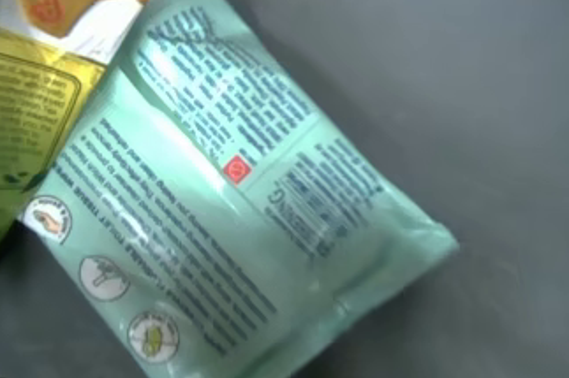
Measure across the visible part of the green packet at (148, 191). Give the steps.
Real span: about 7.0 cm
Endpoints: (64, 266), (283, 72)
Span in the image = sqrt((283 - 64)^2 + (266 - 72)^2) = 293 px
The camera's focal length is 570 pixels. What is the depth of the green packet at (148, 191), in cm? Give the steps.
Depth = focal length * real span / span in the image = 570 * 7.0 / 293 = 13.6 cm
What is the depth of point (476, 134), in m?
0.156
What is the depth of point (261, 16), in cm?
15.5
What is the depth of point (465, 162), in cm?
15.6
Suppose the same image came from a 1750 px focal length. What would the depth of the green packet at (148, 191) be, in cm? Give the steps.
Depth = focal length * real span / span in the image = 1750 * 7.0 / 293 = 41.8 cm
